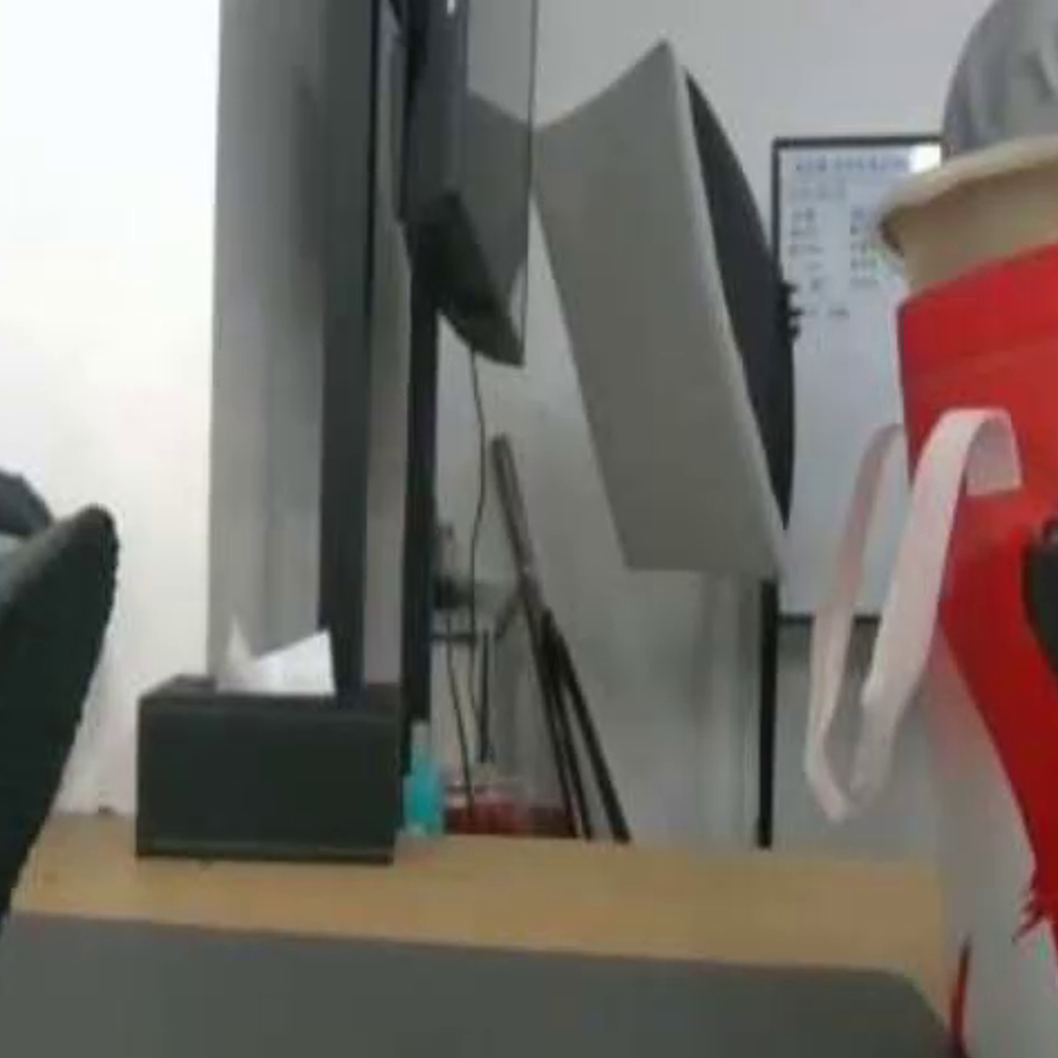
From the image, estimate how long the black tissue box really is. Measure in cm. Number only. Answer: 20.2
Depth reading at the black tissue box? Measure in cm. Number only. Answer: 84.8
